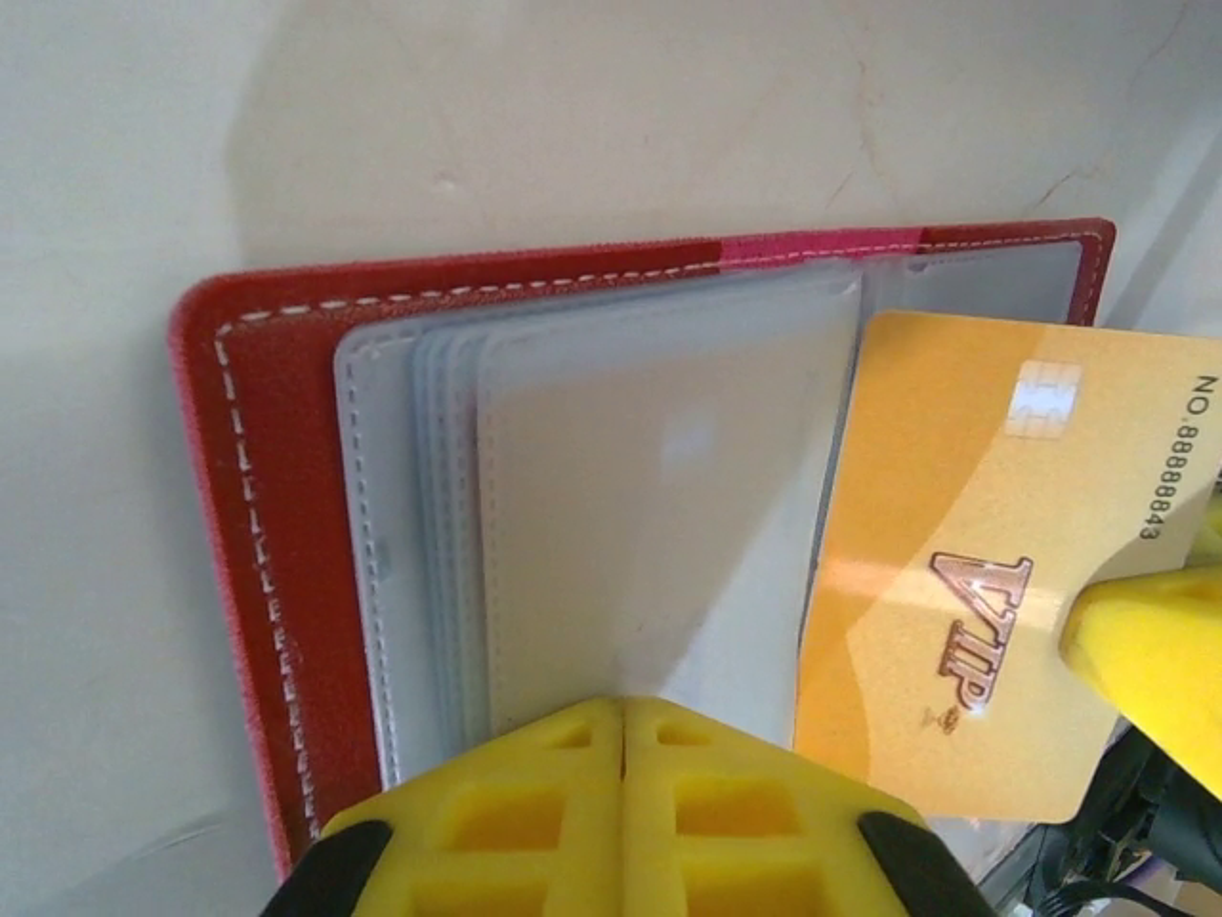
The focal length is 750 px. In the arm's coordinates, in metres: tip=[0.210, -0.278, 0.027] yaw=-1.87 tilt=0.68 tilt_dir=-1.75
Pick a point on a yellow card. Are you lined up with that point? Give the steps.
Yellow card: at (1024, 463)
Spot straight below the gripper: (571, 691)
Gap right in the picture ≈ 0.062 m
Gap up in the picture ≈ 0.025 m
Picture right, in the arm's axes = (cos(yaw), sin(yaw)) = (cos(-1.87), sin(-1.87)) = (-0.295, -0.956)
Picture up, in the arm's axes = (-sin(yaw), cos(yaw)) = (0.956, -0.295)
Move = gap right × picture right + gap up × picture up = 0.062 × (-0.295, -0.956) + 0.025 × (0.956, -0.295) = (0.006, -0.067) m
Goal = tip + move = (0.210, -0.278) + (0.006, -0.067) = (0.216, -0.345) m
Length of the move = √(0.006² + (-0.067)²) = 0.067 m
Lined up (within 0.02 m)? 0.067 ≥ 0.02, so no
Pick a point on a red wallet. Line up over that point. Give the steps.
Red wallet: at (252, 335)
Spot straight below the gripper: (571, 691)
Gap right in the picture ≈ -0.031 m
Gap up in the picture ≈ 0.054 m
Picture right, in the arm's axes = (cos(yaw), sin(yaw)) = (cos(-1.87), sin(-1.87)) = (-0.295, -0.956)
Picture up, in the arm's axes = (-sin(yaw), cos(yaw)) = (0.956, -0.295)
Move = gap right × picture right + gap up × picture up = -0.031 × (-0.295, -0.956) + 0.054 × (0.956, -0.295) = (0.061, 0.014) m
Goal = tip + move = (0.210, -0.278) + (0.061, 0.014) = (0.271, -0.264) m
Length of the move = √(0.061² + 0.014²) = 0.063 m
Lined up already (within 0.02 m)? 0.063 ≥ 0.02, so no
